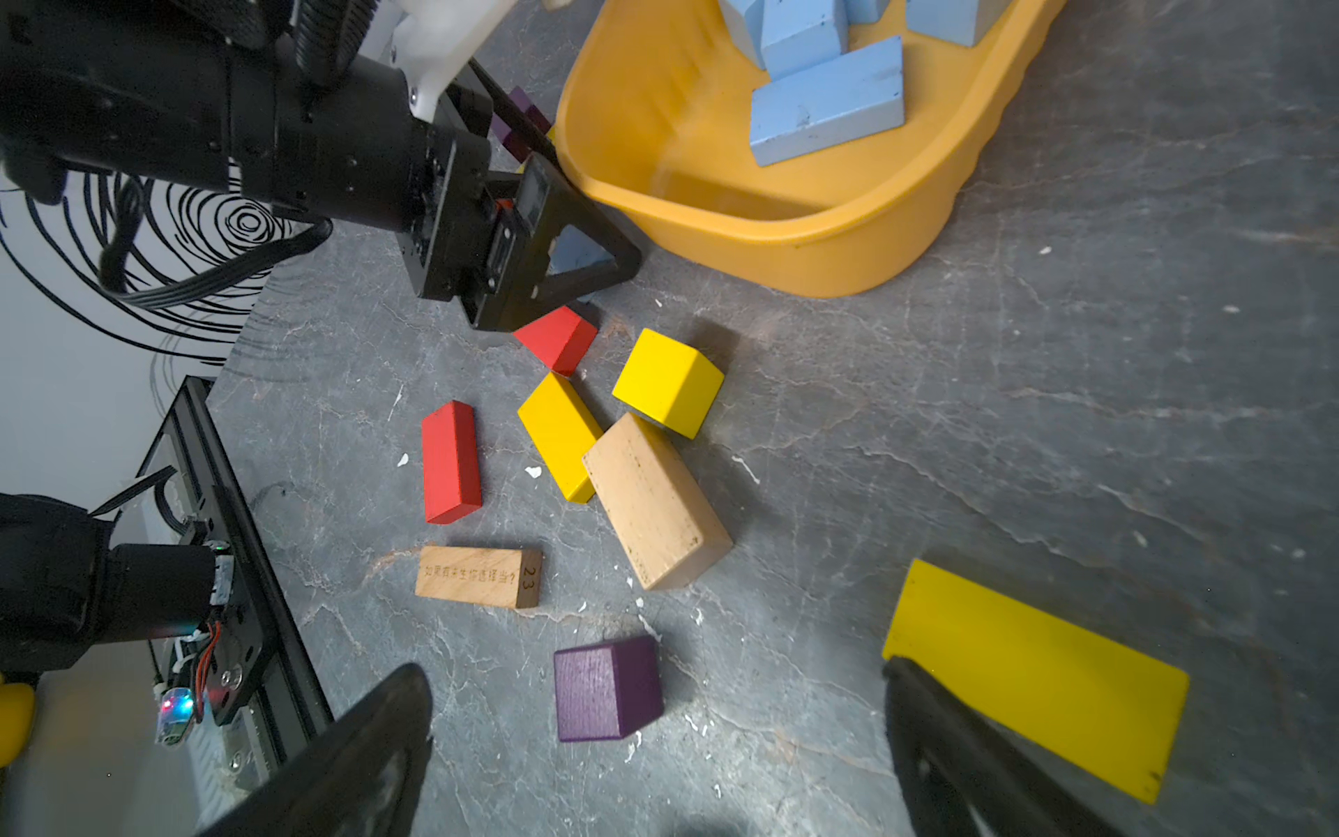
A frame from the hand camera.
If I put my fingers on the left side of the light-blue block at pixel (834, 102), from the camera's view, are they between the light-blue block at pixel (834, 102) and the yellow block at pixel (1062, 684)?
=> No.
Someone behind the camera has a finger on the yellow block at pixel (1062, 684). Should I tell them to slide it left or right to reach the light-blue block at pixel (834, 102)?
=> Left.
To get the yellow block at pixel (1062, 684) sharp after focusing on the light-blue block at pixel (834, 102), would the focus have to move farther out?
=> No.
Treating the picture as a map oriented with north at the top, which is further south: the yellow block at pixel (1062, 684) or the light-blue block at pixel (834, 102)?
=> The yellow block.
